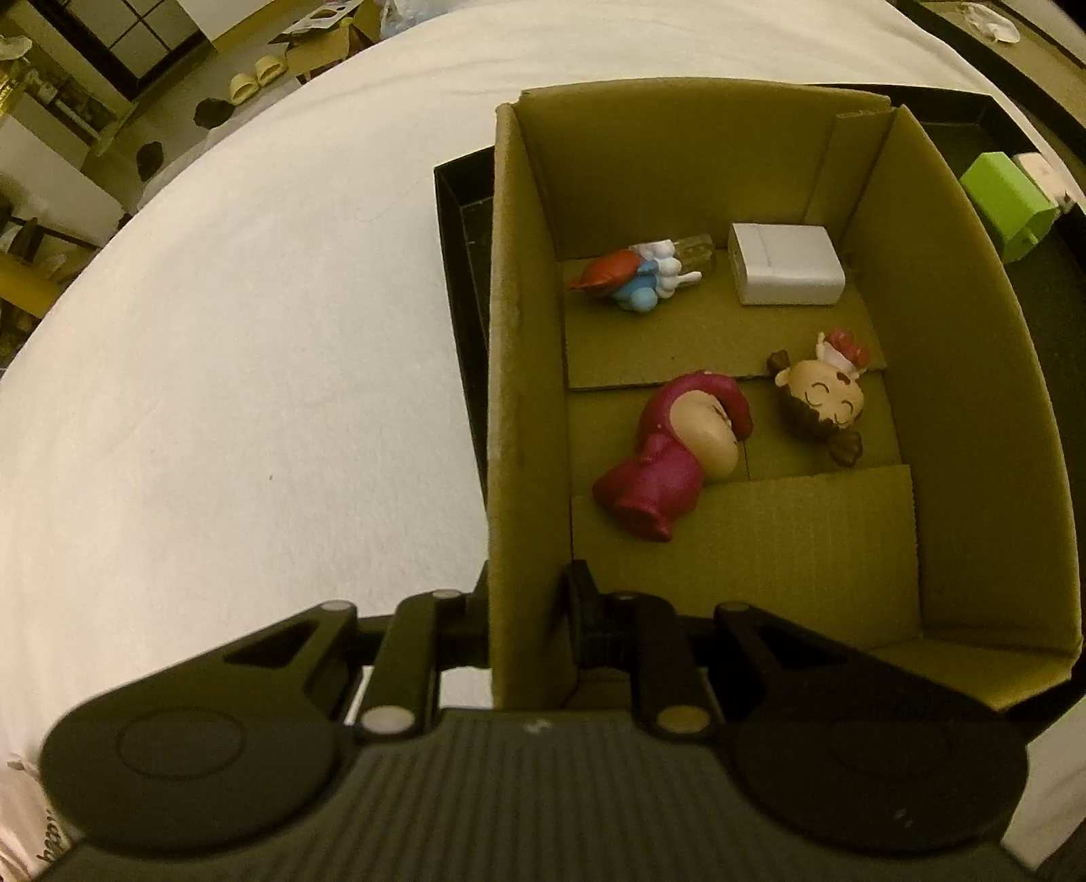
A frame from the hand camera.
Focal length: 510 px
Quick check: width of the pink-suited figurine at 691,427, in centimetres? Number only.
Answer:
3.1
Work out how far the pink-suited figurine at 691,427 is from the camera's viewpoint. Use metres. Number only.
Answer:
0.157
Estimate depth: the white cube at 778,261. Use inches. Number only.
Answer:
7.0
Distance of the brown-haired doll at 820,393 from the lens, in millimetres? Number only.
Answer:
162
